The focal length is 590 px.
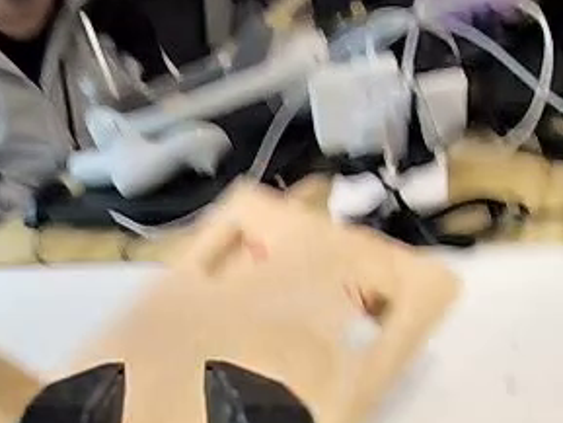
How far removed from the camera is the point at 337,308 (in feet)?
0.980

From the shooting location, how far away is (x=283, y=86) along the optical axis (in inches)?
26.14

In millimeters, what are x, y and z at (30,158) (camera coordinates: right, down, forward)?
(-417, -93, 973)

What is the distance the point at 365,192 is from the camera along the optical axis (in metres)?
0.508

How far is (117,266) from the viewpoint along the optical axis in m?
0.539

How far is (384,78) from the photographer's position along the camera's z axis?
1.783 ft

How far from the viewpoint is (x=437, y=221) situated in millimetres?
470

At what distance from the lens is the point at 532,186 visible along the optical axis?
1.659 ft

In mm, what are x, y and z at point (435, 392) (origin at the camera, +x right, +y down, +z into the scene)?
(83, 98, 328)

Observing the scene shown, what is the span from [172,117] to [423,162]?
0.900 feet

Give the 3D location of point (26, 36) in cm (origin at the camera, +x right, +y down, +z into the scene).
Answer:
(-40.5, -27.8, 96.3)

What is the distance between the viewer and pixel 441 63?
54.6 centimetres

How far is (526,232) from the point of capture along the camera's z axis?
45.1 cm
